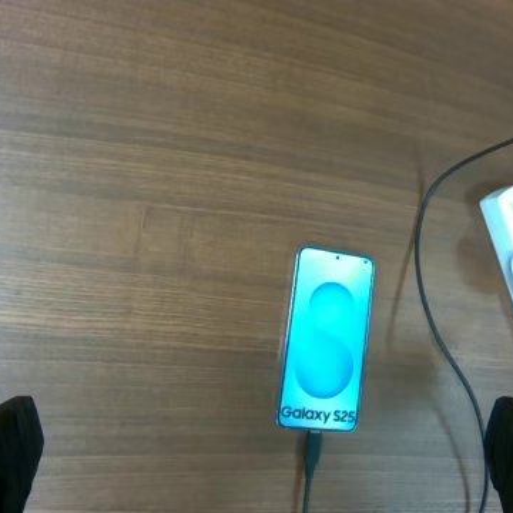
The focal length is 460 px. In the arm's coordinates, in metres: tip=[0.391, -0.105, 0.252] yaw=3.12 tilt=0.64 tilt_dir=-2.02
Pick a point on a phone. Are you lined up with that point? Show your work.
Phone: pixel (327, 342)
Going straight down, the gripper lands at: (163, 340)
Gap right in the picture ≈ 0.131 m
Gap up in the picture ≈ -0.002 m
Picture right, in the arm's axes = (cos(yaw), sin(yaw)) = (cos(3.12), sin(3.12)) = (-1.000, 0.022)
Picture up, in the arm's axes = (-sin(yaw), cos(yaw)) = (-0.022, -1.000)
Move = gap right × picture right + gap up × picture up = 0.131 × (-1.000, 0.022) + (-0.002) × (-0.022, -1.000) = (-0.131, 0.005) m
Target = tip + move = (0.391, -0.105) + (-0.131, 0.005) = (0.260, -0.100) m
Length of the move = √((-0.131)² + 0.005²) = 0.131 m
Lined up (within 0.02 m)? 0.131 ≥ 0.02, so no
